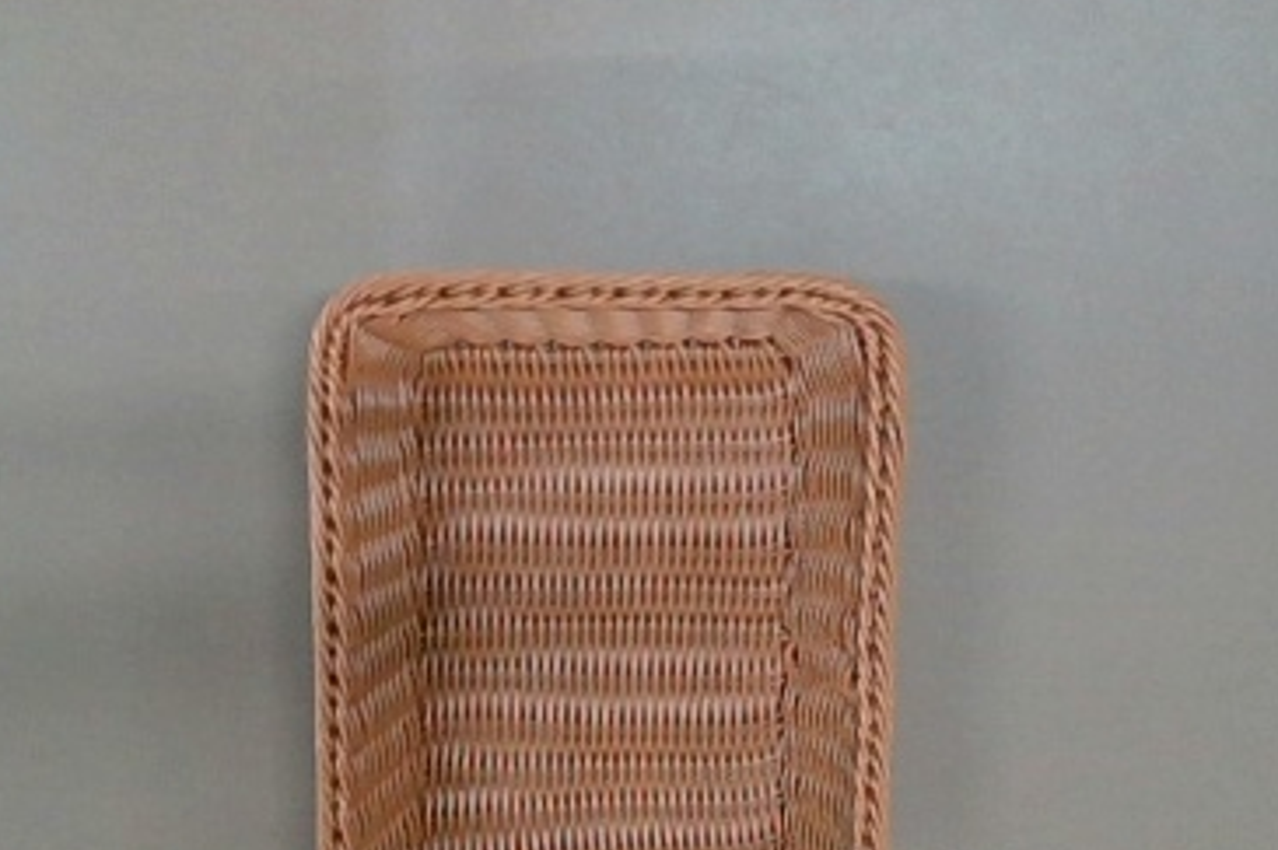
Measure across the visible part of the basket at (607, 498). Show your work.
Real span ≈ 24.0 cm
Edges: (320, 661), (887, 661)
Apparent span = 887 - 320 = 567 px
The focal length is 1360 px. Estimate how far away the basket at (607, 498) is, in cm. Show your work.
Distance from the camera = focal length × real span / apparent span = 1360 × 24.0 / 567 = 57.6 cm
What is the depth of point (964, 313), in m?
0.611
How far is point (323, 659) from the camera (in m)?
0.572
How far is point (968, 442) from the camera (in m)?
0.618
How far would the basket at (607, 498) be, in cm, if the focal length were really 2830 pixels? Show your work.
Distance from the camera = focal length × real span / apparent span = 2830 × 24.0 / 567 = 119.8 cm
